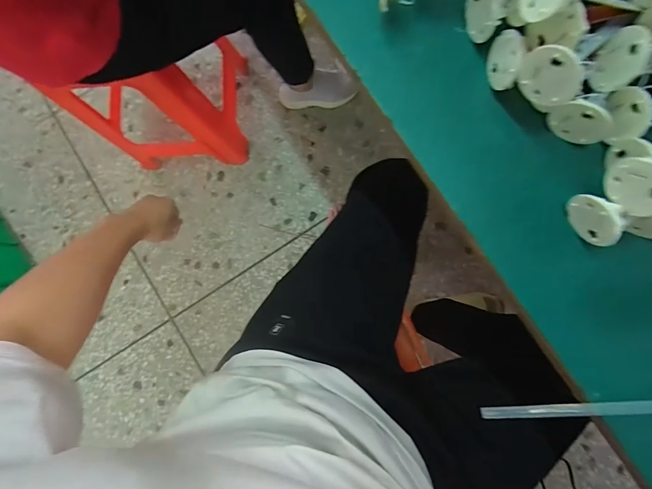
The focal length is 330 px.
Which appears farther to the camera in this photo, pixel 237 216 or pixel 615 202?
pixel 237 216

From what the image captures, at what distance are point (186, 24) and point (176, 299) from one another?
76.5 cm

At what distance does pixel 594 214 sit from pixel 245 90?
110.3 centimetres

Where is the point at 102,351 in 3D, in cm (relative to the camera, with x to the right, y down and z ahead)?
(-72.2, 34.6, 106.8)

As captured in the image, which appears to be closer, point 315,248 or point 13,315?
point 13,315

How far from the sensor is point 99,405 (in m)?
1.051

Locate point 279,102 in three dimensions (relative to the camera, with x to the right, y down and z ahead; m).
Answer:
(-0.151, -0.463, 1.082)

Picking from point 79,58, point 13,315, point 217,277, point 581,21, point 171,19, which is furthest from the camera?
point 217,277

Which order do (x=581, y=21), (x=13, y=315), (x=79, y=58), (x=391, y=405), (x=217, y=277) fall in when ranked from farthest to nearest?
(x=217, y=277), (x=79, y=58), (x=391, y=405), (x=13, y=315), (x=581, y=21)

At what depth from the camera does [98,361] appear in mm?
1059

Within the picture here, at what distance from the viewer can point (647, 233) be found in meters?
0.242

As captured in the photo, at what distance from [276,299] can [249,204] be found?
66.1 cm

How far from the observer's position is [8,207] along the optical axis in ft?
3.827

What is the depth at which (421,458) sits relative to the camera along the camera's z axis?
1.164ft

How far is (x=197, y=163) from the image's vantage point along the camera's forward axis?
109.0 centimetres

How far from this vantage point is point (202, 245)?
106.4 cm

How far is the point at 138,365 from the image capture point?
3.442ft

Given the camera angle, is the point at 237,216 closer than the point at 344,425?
No

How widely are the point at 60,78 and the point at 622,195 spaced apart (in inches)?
27.80

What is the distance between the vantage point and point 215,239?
1.059 m

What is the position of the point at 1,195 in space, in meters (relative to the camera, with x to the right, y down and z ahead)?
(-1.149, -0.174, 1.173)

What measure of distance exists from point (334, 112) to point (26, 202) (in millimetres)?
1096

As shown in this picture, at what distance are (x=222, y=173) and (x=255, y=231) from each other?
0.730 feet
